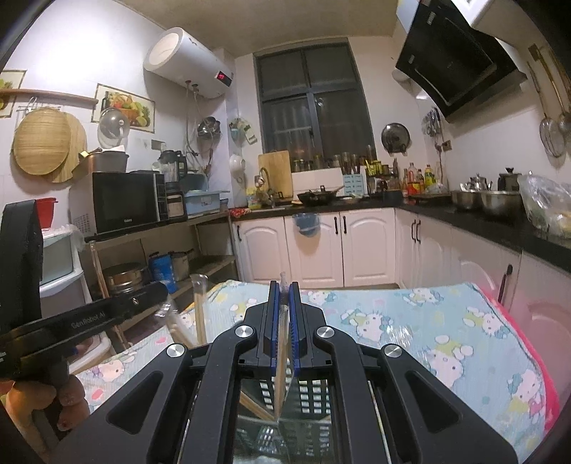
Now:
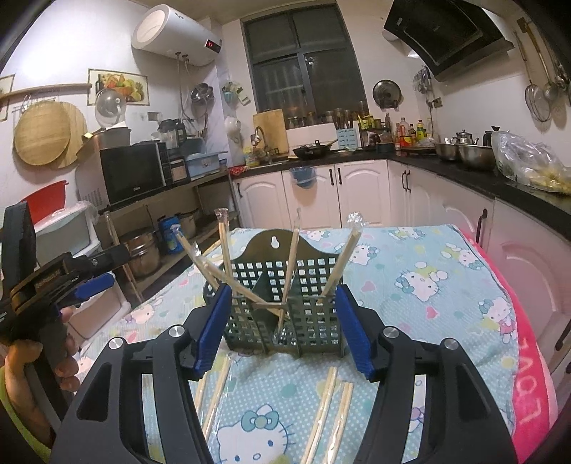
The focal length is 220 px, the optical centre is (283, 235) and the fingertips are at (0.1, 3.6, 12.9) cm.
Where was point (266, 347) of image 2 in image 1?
[248, 448]
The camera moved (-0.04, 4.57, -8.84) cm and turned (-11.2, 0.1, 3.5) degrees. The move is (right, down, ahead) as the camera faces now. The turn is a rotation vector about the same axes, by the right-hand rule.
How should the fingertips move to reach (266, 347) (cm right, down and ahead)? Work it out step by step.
In image 1: (248, 448)
Lens distortion: too large to triangulate
Depth by eye ≈ 28.5 cm
Right of the camera ≈ -2.5 cm
Down from the camera ≈ 16.1 cm
Offset = (right, down, depth) - fingertips = (-2.5, 16.1, 28.5) - (0.1, 3.6, 12.9) = (-2.6, 12.5, 15.6) cm
Between the fingers? no
